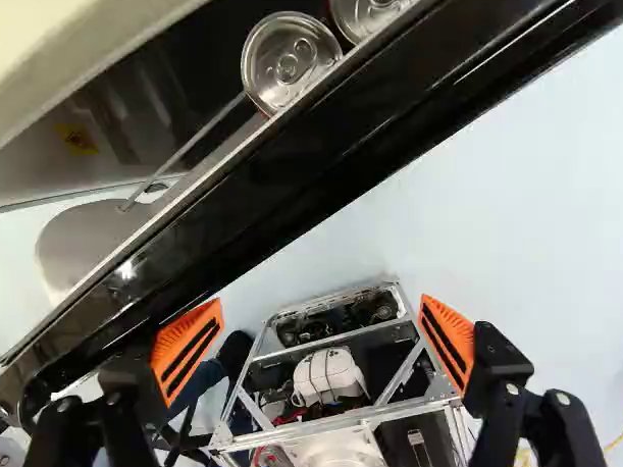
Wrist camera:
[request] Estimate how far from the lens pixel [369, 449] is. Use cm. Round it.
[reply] 46 centimeters
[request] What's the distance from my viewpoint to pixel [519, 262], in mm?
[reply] 878 millimeters
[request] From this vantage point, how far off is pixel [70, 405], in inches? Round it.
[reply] 4 inches
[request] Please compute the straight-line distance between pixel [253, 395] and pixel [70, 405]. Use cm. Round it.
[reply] 75 centimeters
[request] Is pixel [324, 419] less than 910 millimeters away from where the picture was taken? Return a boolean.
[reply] True
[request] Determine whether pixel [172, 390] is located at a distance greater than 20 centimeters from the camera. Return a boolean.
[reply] False
